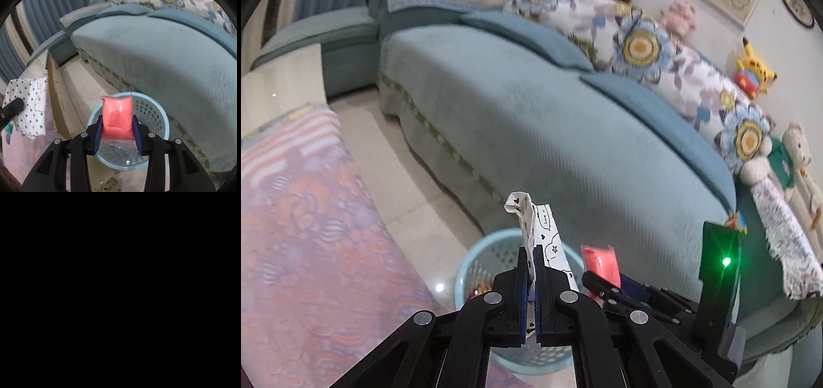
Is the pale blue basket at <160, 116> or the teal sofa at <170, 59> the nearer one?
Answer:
teal sofa
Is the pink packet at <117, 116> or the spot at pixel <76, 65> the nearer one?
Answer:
pink packet at <117, 116>
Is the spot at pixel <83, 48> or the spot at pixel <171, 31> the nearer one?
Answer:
spot at pixel <171, 31>
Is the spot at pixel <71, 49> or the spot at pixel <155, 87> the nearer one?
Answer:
spot at pixel <155, 87>
